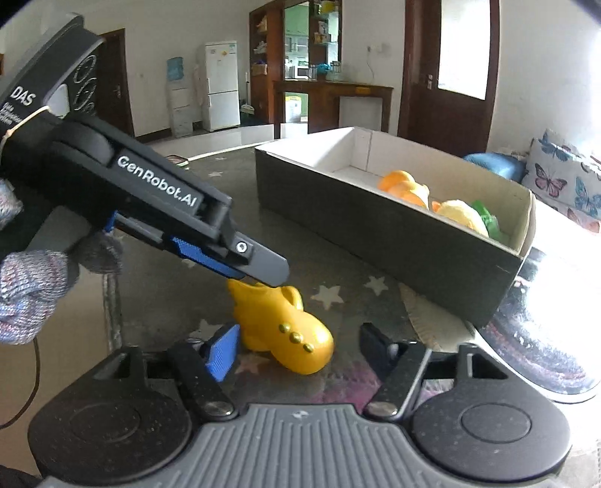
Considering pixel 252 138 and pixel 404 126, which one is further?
pixel 252 138

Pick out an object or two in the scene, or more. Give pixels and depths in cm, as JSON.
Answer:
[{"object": "yellow plastic toy", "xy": [286, 327], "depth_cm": 13.1}]

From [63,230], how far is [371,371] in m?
0.186

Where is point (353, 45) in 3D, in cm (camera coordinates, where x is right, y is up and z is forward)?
(52.5, 212.1, 212.8)

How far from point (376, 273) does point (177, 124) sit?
14.363ft

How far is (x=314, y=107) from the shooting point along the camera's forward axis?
2.846 meters

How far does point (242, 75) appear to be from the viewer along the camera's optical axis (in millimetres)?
3714

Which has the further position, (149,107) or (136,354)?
(149,107)

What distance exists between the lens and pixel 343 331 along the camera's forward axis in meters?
0.186

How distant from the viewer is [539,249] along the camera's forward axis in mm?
275

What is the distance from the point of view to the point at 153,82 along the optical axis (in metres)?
3.137

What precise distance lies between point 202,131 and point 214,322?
4.344m

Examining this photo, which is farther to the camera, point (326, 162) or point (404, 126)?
point (404, 126)

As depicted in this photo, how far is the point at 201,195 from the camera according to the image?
0.098 m

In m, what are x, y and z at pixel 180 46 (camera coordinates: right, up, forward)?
(-1.797, 3.199, 2.995)

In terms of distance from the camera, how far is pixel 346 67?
2.321m

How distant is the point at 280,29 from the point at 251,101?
4.247 feet

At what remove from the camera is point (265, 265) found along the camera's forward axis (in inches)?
5.62
